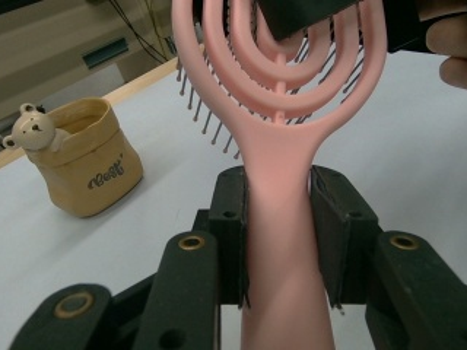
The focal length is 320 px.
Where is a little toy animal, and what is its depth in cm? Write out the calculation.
Pixel: (35, 134)
Endpoints: (24, 148), (48, 116)
Span in pixels = sqrt((48 - 24)**2 + (148 - 116)**2) = 40 px
Real span ~ 2.8 cm
Depth = focal length * real span / span in pixels = 320 * 2.8 / 40 = 22.4 cm
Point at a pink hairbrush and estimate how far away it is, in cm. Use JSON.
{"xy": [257, 76], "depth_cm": 8.9}
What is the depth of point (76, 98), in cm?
203.2
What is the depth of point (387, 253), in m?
0.066
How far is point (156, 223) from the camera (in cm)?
26.7
